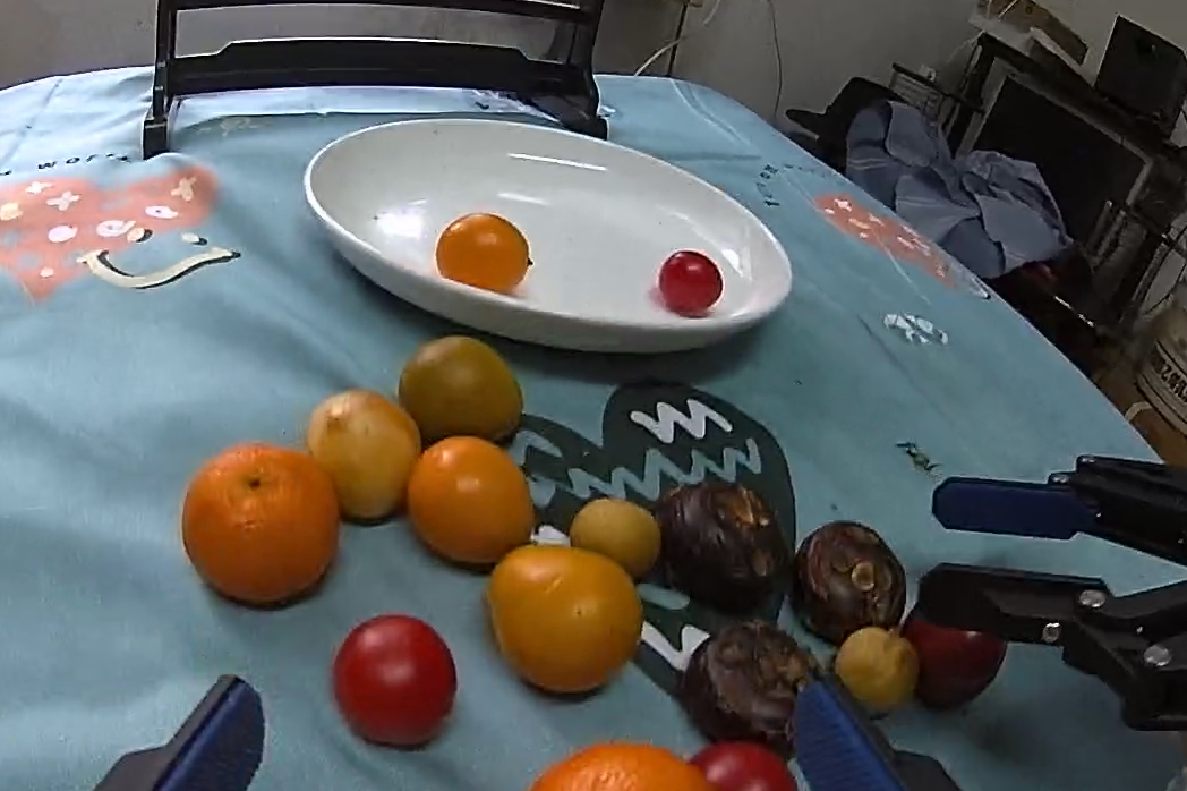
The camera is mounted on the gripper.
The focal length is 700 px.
The light blue cloth at x=0, y=593: which way does the red tomato at x=396, y=670 have to move to get there, right or left? Answer: left
Is the width of the red tomato at x=396, y=670 larger than 0.49 in? Reply YES or NO. Answer: YES
